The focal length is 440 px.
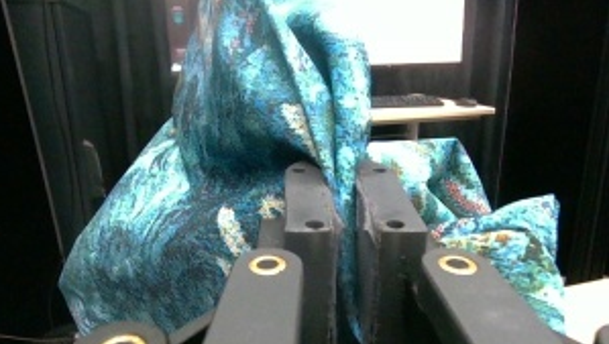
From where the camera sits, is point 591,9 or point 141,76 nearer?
point 591,9

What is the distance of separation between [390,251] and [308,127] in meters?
0.042

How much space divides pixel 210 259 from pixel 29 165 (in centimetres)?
120.8

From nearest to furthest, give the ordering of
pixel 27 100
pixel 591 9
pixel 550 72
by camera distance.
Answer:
pixel 27 100, pixel 591 9, pixel 550 72

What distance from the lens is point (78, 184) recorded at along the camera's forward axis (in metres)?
1.279

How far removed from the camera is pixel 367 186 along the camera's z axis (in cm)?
9.7

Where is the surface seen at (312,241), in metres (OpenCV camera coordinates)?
(0.001, 0.012, 0.080)

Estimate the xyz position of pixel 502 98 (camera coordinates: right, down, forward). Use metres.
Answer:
(0.993, -0.369, 2.246)

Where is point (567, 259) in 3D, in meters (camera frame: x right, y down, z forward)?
(0.905, 0.302, 1.542)

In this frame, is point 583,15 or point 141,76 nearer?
point 583,15

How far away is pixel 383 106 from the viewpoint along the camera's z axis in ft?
5.466

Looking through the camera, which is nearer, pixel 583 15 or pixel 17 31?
pixel 17 31

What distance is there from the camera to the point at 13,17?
107.8 cm

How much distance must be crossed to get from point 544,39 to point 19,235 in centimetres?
172.2

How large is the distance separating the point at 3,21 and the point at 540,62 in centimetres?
159.6

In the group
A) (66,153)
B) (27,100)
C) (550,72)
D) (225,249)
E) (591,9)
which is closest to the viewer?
(225,249)

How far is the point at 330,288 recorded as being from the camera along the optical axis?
0.269ft

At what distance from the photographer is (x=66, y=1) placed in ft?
4.047

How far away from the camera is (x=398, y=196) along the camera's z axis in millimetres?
93

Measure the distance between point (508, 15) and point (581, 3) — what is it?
2.606ft

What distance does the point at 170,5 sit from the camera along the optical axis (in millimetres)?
1559

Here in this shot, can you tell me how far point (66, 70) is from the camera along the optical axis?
1184 mm

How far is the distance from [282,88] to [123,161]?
75.64 inches
